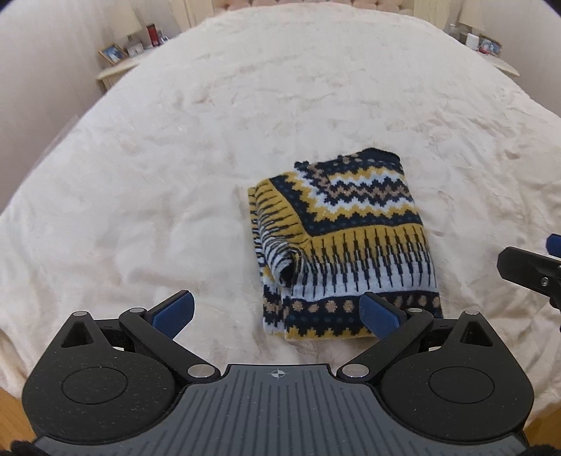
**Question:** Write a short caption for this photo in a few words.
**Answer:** Robot gripper above a folded knit on a bed

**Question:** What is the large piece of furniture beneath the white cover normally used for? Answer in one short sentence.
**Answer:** It is normally used for sleeping or resting.

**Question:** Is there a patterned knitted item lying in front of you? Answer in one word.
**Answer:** Yes

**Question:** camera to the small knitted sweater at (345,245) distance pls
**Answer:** Approx. 11.2 inches

